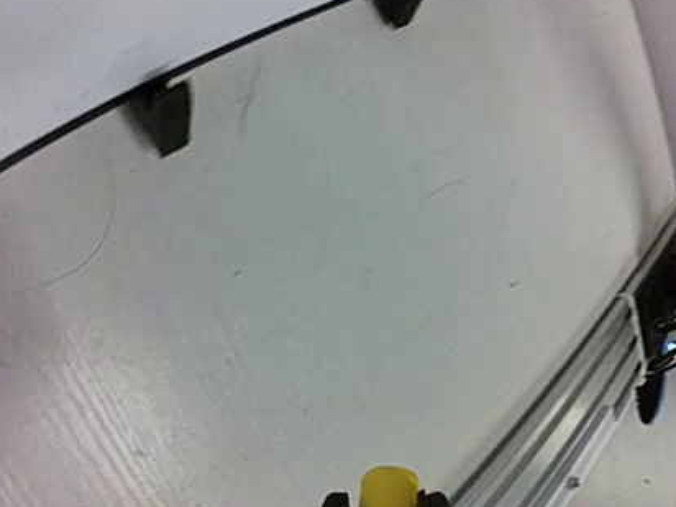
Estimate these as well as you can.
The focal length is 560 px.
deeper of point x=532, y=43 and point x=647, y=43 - Point x=647, y=43
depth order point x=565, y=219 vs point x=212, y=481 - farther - Point x=565, y=219
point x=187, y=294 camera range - 8.5 inches
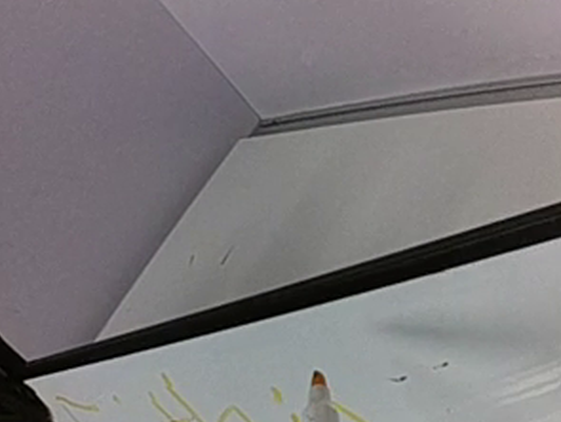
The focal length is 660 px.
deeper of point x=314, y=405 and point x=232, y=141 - Point x=232, y=141
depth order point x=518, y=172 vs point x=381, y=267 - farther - Point x=518, y=172
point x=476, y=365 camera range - 6.1 inches
